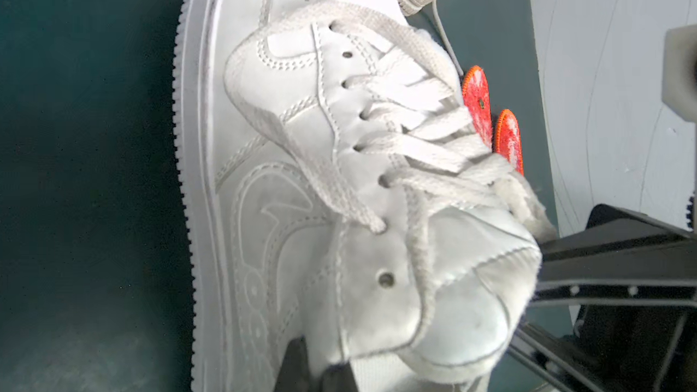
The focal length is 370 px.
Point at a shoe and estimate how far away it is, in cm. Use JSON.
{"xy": [362, 225], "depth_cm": 9.8}
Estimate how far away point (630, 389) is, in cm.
11.8
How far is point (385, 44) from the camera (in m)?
0.137
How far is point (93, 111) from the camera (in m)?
0.161
